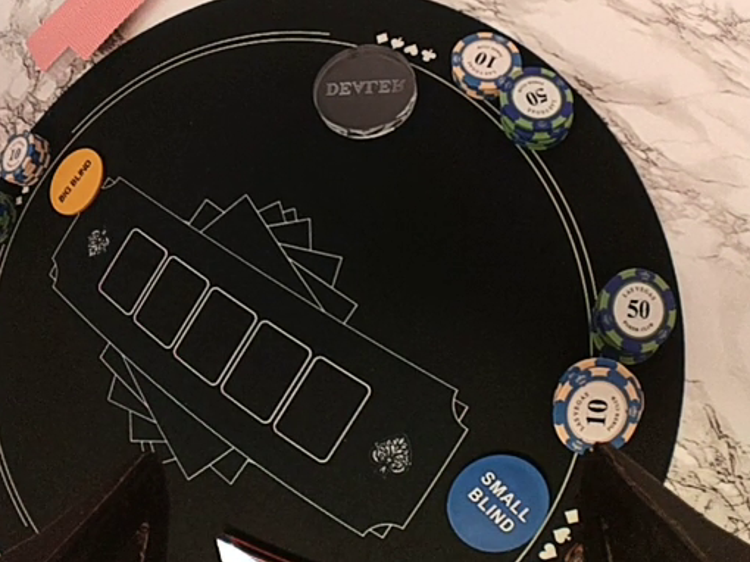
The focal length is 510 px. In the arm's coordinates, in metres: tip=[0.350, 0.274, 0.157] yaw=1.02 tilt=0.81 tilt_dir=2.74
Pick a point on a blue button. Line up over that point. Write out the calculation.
Blue button: pixel (497, 498)
Where the gripper would land: (421, 437)
Error right in the picture ≈ 0.035 m
Error up in the picture ≈ -0.031 m
Picture right, in the arm's axes = (cos(yaw), sin(yaw)) = (cos(1.02), sin(1.02)) = (0.523, 0.852)
Picture up, in the arm's axes = (-sin(yaw), cos(yaw)) = (-0.852, 0.523)
Move = error right · picture right + error up · picture up = 0.035 · (0.523, 0.852) + (-0.031) · (-0.852, 0.523) = (0.045, 0.014) m
New position = tip + move = (0.350, 0.274) + (0.045, 0.014) = (0.395, 0.288) m
Distance to move = √(0.045² + 0.014²) = 0.047 m
Lined up already (within 0.02 m)? 0.047 ≥ 0.02, so no
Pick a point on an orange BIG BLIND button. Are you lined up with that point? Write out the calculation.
Orange BIG BLIND button: pixel (80, 174)
Where the gripper would land: (421, 437)
Error right in the picture ≈ -0.224 m
Error up in the picture ≈ 0.160 m
Picture right, in the arm's axes = (cos(yaw), sin(yaw)) = (cos(1.02), sin(1.02)) = (0.523, 0.852)
Picture up, in the arm's axes = (-sin(yaw), cos(yaw)) = (-0.852, 0.523)
Move = error right · picture right + error up · picture up = -0.224 · (0.523, 0.852) + 0.160 · (-0.852, 0.523) = (-0.253, -0.107) m
New position = tip + move = (0.350, 0.274) + (-0.253, -0.107) = (0.097, 0.167) m
Distance to move = √((-0.253)² + (-0.107)²) = 0.275 m
Lined up (within 0.02 m)? 0.275 ≥ 0.02, so no
